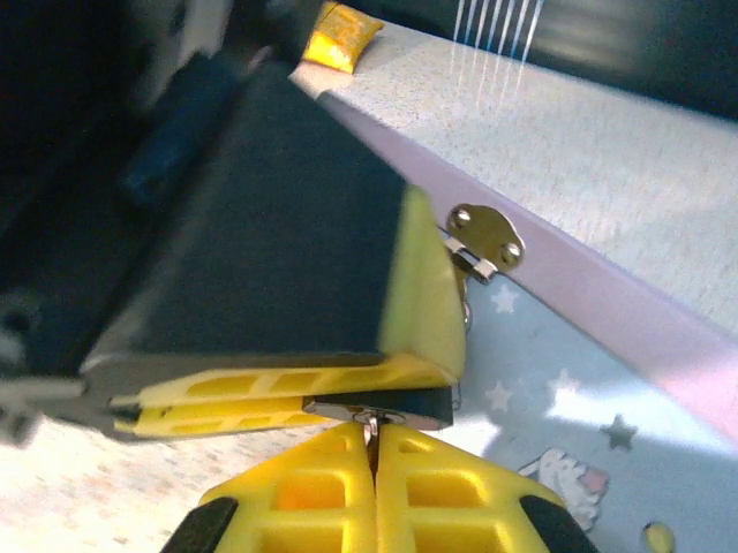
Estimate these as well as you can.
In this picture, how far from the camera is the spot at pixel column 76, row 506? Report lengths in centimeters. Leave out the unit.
18.2
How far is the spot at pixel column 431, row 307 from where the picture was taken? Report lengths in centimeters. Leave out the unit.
7.7
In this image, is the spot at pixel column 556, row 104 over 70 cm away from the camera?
Nope
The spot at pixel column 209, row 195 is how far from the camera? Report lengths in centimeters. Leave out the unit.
6.1
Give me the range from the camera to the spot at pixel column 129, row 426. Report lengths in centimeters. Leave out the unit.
7.8
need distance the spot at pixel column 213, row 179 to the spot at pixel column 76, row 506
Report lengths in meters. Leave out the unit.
0.188
